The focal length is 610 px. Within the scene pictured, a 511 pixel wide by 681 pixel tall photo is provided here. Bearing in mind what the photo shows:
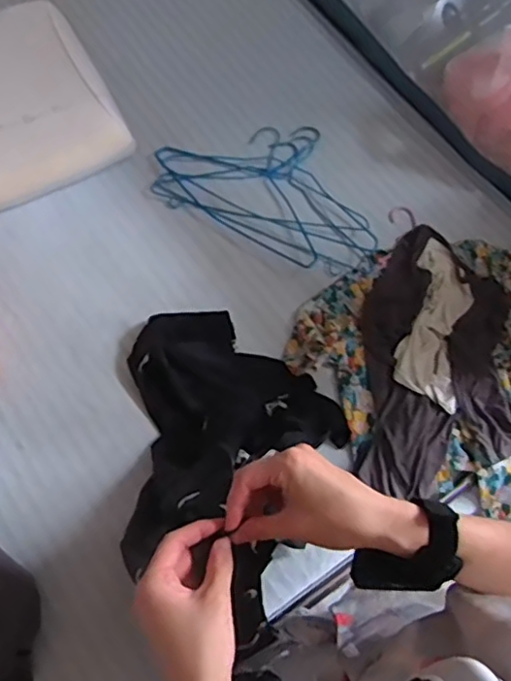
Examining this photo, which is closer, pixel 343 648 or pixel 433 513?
pixel 433 513

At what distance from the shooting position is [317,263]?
41.63 inches

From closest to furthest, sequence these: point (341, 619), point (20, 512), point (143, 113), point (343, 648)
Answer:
1. point (343, 648)
2. point (341, 619)
3. point (20, 512)
4. point (143, 113)

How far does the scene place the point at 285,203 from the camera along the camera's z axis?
1103 mm

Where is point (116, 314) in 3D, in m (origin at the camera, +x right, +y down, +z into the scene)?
(-0.229, -0.042, 1.014)

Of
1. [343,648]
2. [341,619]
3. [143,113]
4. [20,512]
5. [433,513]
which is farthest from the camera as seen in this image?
[143,113]

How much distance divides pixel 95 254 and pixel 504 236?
0.72 m

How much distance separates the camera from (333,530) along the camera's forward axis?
0.44 meters

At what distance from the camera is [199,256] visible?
1.06 metres

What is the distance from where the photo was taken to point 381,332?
972 mm

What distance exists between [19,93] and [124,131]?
7.42 inches

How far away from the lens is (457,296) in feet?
3.29

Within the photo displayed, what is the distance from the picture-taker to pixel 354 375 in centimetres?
96.2

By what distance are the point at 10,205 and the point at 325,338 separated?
0.60 metres

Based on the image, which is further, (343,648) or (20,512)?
(20,512)

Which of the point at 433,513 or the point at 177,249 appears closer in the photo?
the point at 433,513

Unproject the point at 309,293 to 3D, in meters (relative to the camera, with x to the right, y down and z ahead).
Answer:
(0.091, -0.078, 1.030)

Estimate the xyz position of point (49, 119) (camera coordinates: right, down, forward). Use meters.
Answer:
(-0.361, -0.387, 1.084)

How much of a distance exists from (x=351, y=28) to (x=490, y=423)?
819mm

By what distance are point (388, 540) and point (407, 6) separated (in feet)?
3.86

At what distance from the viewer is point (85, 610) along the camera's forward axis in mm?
828

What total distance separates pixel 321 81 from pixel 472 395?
69.9 centimetres

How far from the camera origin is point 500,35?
1.02m
